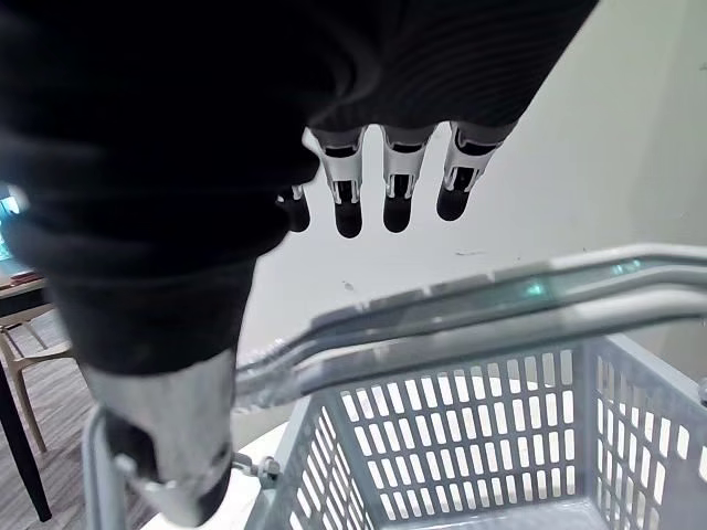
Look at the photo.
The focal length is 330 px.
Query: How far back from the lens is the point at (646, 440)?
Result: 22.5 centimetres.
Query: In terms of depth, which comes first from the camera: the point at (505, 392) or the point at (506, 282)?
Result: The point at (506, 282).
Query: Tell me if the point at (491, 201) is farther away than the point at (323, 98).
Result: Yes.
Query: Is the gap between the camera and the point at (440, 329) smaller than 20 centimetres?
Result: Yes.
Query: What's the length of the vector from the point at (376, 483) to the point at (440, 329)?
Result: 25.9 centimetres.
